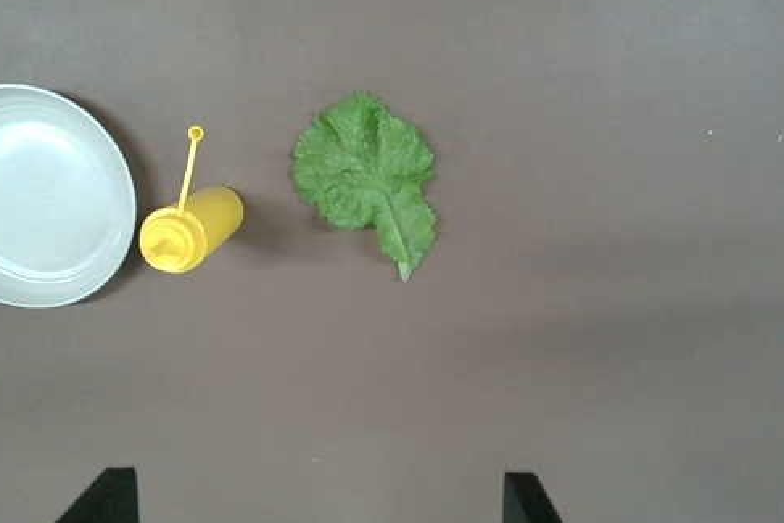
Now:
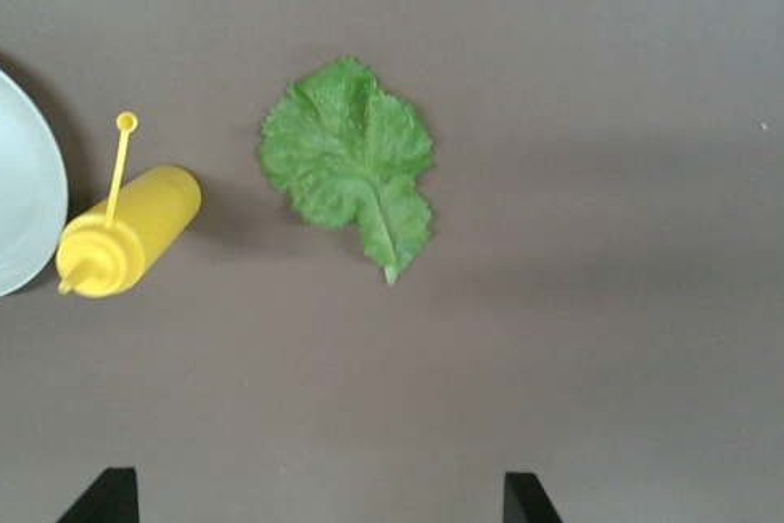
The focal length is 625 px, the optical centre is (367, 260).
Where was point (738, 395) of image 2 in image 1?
[721, 373]
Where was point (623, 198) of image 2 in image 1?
[598, 198]
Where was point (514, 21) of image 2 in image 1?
[494, 57]
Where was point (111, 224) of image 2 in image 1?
[182, 215]
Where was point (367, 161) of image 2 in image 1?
[380, 175]
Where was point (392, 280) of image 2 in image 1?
[405, 277]
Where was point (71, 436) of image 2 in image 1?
[130, 432]
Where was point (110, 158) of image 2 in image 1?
[169, 182]
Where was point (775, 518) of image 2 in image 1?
[773, 496]
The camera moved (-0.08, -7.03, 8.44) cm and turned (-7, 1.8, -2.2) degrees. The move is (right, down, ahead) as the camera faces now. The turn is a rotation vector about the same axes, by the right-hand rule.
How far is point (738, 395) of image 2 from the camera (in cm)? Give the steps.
Same point in image 1: (721, 373)
Lens distortion: small
Corrected for the turn = (721, 373) rotated by (7, -1.8, 2.2) degrees = (687, 307)
Parallax in y = 307 - 395 = -88 px
Pixels from centre = 307 - 260 = 47 px
Depth = (focal length × move down - pixels from centre × move ahead) / parallax = (625 × (-7.03) - 47 × 8.44) / (-88) = (-4393.75 - 396.68) / (-88) = -4790.43 / (-88) = 54.4 cm
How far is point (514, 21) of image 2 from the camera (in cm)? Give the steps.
Same point in image 1: (494, 57)
Lens distortion: small
Corrected for the turn = (494, 57) rotated by (7, -1.8, 2.2) degrees = (489, -25)
Parallax in y = -25 - 21 = -46 px
Pixels from centre = -25 - 260 = -285 px
Depth = (focal length × move down - pixels from centre × move ahead) / parallax = (625 × (-7.03) - (-285) × 8.44) / (-46) = (-4393.75 - (-2405.4)) / (-46) = -1988.35 / (-46) = 43.2 cm
